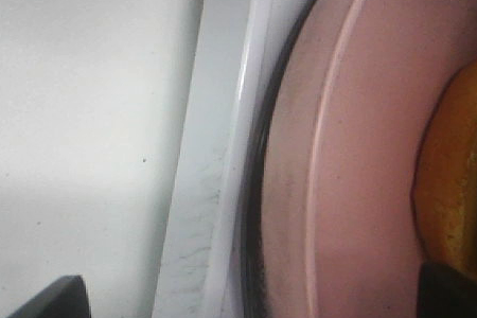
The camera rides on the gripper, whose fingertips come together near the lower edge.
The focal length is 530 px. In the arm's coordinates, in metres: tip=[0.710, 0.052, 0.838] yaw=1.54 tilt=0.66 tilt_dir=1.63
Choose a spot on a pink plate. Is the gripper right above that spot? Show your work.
Pink plate: pixel (414, 4)
Spot straight below the gripper: (93, 200)
Gap right in the image ≈ 0.103 m
Gap up in the image ≈ 0.064 m
Image right, in the arm's axes = (cos(yaw), sin(yaw)) = (cos(1.54), sin(1.54)) = (0.031, 1.000)
Image up, in the arm's axes = (-sin(yaw), cos(yaw)) = (-1.000, 0.031)
Move = gap right × image right + gap up × image up = 0.103 × (0.031, 1.000) + 0.064 × (-1.000, 0.031) = (-0.061, 0.105) m
New position = tip + move = (0.710, 0.052) + (-0.061, 0.105) = (0.649, 0.157) m
Distance to move = √((-0.061)² + 0.105²) = 0.121 m
Lined up (within 0.02 m)? 0.121 ≥ 0.02, so no
